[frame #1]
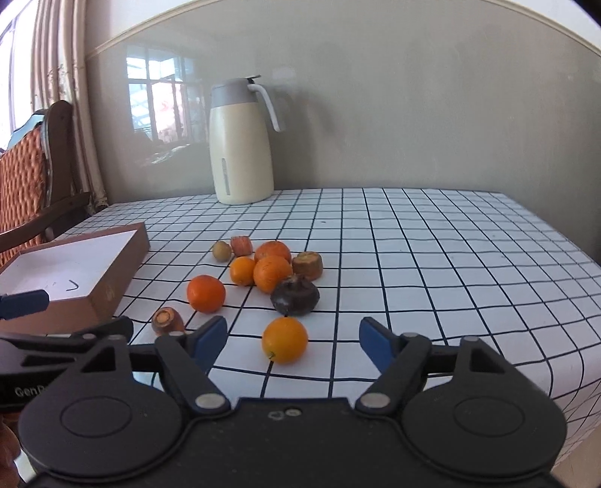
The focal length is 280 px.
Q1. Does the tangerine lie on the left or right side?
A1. left

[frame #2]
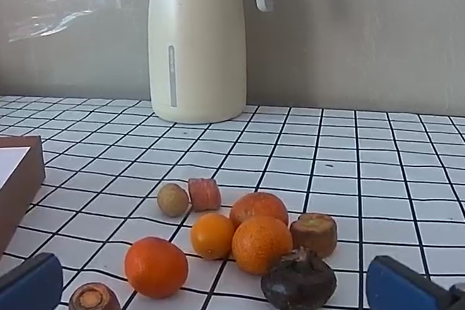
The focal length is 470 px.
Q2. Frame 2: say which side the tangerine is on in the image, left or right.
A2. left

